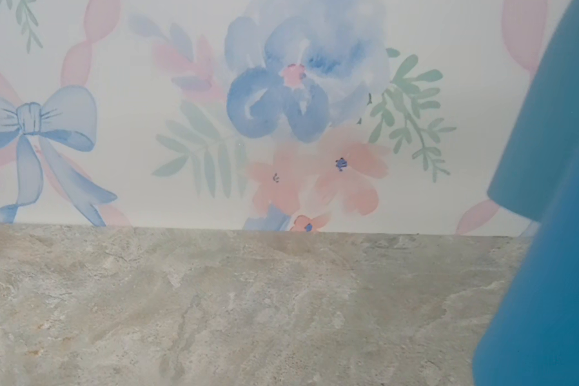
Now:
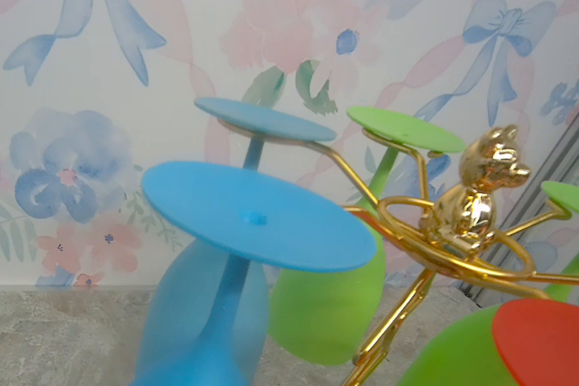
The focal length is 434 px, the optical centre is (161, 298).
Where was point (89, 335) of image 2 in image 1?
[318, 275]
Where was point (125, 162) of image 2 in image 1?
[374, 46]
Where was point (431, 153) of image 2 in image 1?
out of view
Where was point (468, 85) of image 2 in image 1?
out of view
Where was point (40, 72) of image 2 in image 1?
out of view
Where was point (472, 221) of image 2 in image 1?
out of view
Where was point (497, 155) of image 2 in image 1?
out of view
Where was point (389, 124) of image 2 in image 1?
out of view
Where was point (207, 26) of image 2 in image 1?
out of view
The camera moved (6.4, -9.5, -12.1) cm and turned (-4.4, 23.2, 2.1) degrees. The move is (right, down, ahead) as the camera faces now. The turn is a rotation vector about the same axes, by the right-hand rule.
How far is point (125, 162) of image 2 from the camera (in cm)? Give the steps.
Match in image 1: (374, 46)
Lens distortion: small, but non-square pixels can throw off triangulation
Estimated depth ~ 55.1 cm
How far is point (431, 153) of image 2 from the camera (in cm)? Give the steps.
Match in image 1: out of view, so can't triangulate
Estimated depth ~ 26.5 cm
